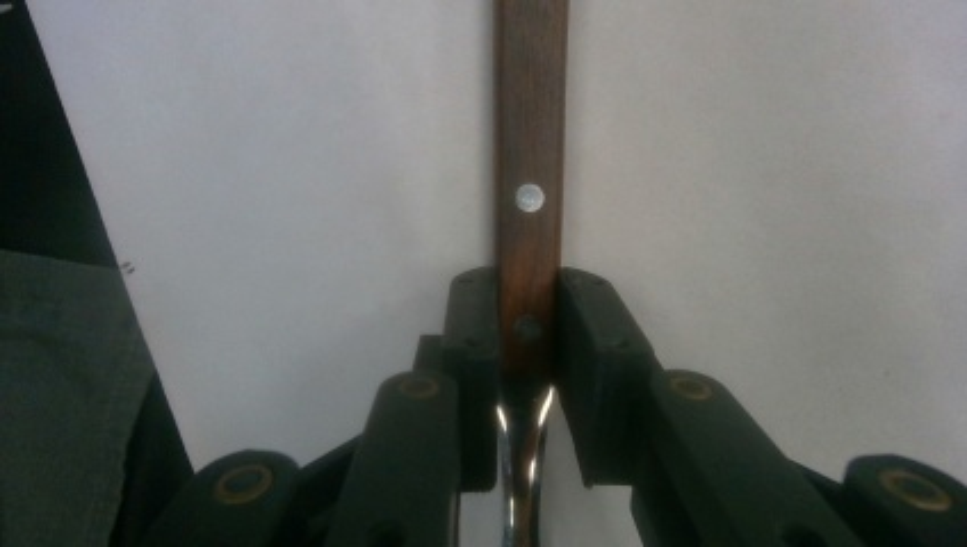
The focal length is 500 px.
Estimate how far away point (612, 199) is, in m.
0.11
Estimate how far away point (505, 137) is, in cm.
8.9
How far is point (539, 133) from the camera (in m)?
0.09
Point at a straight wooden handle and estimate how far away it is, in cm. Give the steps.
Location: (541, 133)
Endpoints: (498, 190), (562, 190)
Apparent size = 562 − 498 = 64 px
Physical size ≈ 1.2 cm
Depth = focal length × physical size ÷ apparent size = 500 × 1.2 ÷ 64 = 9.4 cm
